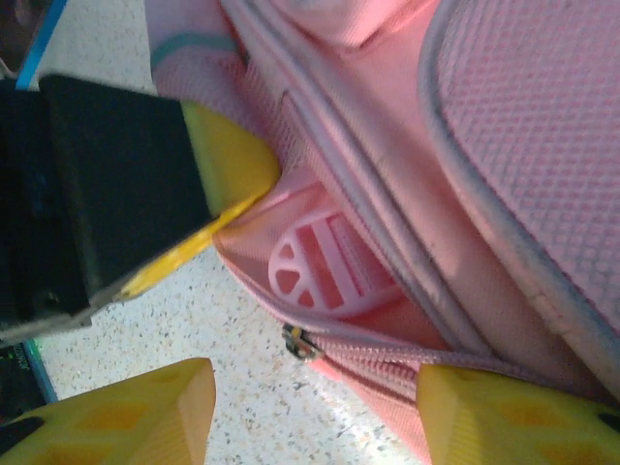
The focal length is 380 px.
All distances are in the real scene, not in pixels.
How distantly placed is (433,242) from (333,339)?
39 mm

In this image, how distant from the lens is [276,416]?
187 mm

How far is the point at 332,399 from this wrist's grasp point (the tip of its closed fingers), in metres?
0.090

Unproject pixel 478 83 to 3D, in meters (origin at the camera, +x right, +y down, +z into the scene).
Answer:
(0.038, -0.035, 0.085)

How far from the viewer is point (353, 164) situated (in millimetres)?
104

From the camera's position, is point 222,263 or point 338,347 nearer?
point 338,347

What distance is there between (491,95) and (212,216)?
0.074m

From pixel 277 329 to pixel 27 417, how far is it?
0.441 ft

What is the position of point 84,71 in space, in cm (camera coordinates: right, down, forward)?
(-21.9, -16.0, 36.2)

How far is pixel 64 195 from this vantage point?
96mm

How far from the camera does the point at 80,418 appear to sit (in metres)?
0.065

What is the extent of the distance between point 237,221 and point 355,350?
0.055m

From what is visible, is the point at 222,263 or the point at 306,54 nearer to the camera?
the point at 306,54

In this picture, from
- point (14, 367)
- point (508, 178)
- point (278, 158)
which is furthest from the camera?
point (14, 367)

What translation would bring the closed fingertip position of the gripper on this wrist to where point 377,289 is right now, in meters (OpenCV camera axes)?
(0.017, -0.020, 0.012)

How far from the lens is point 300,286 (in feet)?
0.372

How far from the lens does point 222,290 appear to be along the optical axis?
0.721 feet

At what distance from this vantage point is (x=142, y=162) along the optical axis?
0.098 m

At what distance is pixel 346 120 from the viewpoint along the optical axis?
0.108 m

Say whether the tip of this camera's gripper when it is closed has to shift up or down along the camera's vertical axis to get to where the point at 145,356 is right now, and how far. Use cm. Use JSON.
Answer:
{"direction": "down", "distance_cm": 4.4}

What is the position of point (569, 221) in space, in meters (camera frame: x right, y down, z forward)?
(0.049, -0.003, 0.072)

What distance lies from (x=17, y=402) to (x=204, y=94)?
31.4 centimetres

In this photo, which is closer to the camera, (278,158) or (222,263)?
(278,158)

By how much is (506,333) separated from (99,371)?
280mm

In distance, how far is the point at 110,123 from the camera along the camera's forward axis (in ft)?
0.319

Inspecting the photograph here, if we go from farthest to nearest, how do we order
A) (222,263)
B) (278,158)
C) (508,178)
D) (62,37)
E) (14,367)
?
(62,37), (14,367), (222,263), (278,158), (508,178)

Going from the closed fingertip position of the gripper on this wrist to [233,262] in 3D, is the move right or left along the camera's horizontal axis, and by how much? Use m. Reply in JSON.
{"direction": "left", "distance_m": 0.027}
